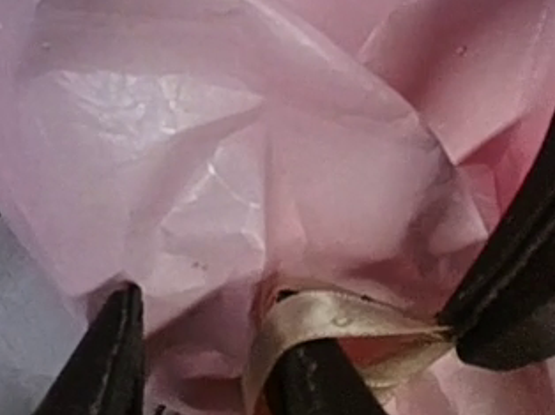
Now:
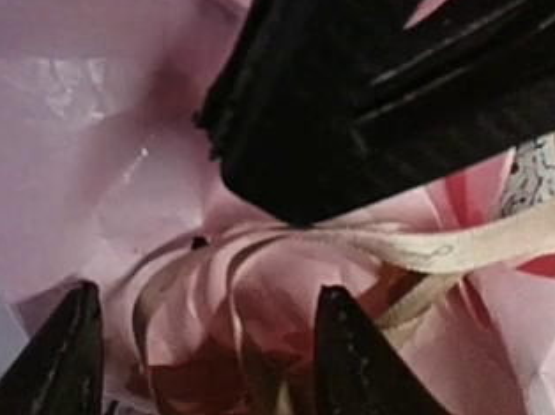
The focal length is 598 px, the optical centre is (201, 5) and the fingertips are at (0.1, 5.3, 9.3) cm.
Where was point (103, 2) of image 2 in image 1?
[178, 26]
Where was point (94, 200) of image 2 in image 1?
[160, 214]
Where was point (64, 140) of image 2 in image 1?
[133, 154]
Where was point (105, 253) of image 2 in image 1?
[167, 266]
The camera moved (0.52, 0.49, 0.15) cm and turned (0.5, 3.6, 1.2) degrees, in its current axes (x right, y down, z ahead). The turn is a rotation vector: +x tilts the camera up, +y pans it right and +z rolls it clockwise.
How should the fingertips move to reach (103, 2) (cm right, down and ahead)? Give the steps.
Match in image 1: (178, 26)
Lens distortion: small
Corrected for the turn = (178, 26) rotated by (-0.5, -3.6, -1.2) degrees = (141, 32)
Shift in x = 141 − 103 = 38 px
Pixels from centre = 141 − 201 = -60 px
Depth = (focal length × move right − pixels from centre × move ahead) / shift = (598 × 0.52 − (-60) × 0.15) / 38 = (310.96 − (-9)) / 38 = 319.96 / 38 = 8.4 cm
Right of the camera = (x − centre x) × depth / focal length = (103 − 201) × 8.4 / 598 = -1.4 cm
Down from the camera = (y − centre y) × depth / focal length = (2 − 5) × 8.4 / 598 = 0.0 cm
Offset = (right, down, depth) − fingertips = (-1.4, 0.0, 8.4) − (0.1, 5.3, 9.3) = (-1.5, -5.3, -0.9) cm
Is that point where the fingertips would close? no
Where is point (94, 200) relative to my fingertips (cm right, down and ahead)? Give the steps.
Match in image 1: (160, 214)
Lens distortion: too large to triangulate
Depth by eye ≈ 9.3 cm
Right of the camera ≈ -1.7 cm
Down from the camera ≈ 3.2 cm
Offset = (right, down, depth) − fingertips = (-1.7, 3.2, 9.3) − (0.1, 5.3, 9.3) = (-1.8, -2.1, 0.0) cm
Is that point where the fingertips would close? no
